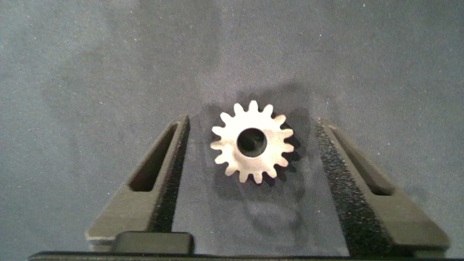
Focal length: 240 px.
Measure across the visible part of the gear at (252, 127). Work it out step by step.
True span ≈ 3.6 cm
Endpoints: (251, 173), (254, 100)
Span in pixels = √((254 - 251)² + (173 - 100)²) = 73 px
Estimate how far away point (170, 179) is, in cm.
8.5
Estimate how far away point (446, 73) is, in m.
0.135
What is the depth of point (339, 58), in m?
0.136
